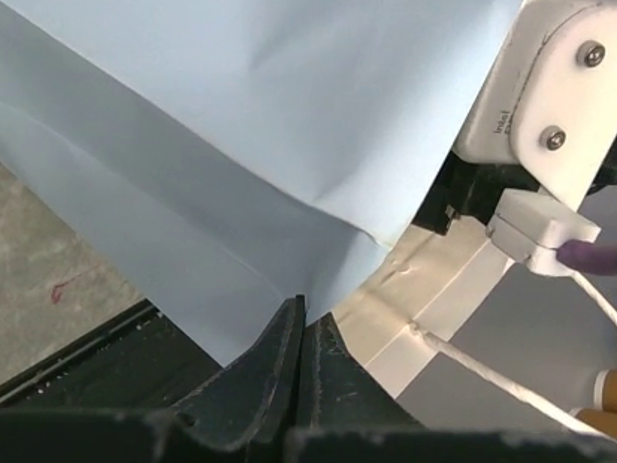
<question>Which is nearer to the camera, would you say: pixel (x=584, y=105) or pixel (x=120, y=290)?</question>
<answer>pixel (x=584, y=105)</answer>
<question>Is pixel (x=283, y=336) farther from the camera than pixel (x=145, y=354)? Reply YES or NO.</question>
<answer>NO</answer>
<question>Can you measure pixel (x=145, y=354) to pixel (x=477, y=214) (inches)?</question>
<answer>approximately 11.2 inches</answer>
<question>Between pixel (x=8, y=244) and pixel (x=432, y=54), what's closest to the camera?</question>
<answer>pixel (x=432, y=54)</answer>
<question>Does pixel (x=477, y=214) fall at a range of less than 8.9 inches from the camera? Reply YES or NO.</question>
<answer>YES</answer>
